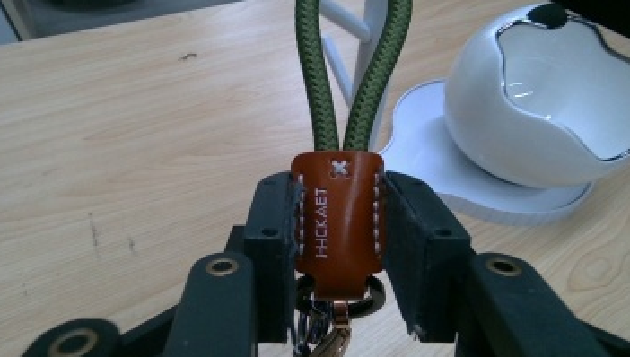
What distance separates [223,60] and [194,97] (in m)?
0.069

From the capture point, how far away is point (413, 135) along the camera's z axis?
1.095 feet

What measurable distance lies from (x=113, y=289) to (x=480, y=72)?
0.269m

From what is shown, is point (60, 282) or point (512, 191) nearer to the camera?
point (60, 282)

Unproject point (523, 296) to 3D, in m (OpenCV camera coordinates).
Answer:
(0.034, 0.019, 0.064)

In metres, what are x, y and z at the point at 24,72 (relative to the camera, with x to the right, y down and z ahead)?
(-0.280, -0.102, 0.363)

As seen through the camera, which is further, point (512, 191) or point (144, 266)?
point (512, 191)

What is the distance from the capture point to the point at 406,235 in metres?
0.085

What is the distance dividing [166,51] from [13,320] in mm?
293

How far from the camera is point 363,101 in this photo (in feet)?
0.321

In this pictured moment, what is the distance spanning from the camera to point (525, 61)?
315mm

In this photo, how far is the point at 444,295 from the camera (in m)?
0.078

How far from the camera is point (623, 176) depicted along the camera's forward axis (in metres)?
0.343

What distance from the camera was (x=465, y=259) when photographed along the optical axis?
0.246ft

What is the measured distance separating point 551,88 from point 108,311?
0.364 m

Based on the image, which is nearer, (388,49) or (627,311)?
(388,49)

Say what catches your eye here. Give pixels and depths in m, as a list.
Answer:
- keychain (336, 225): 0.094 m

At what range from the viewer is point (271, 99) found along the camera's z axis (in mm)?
366
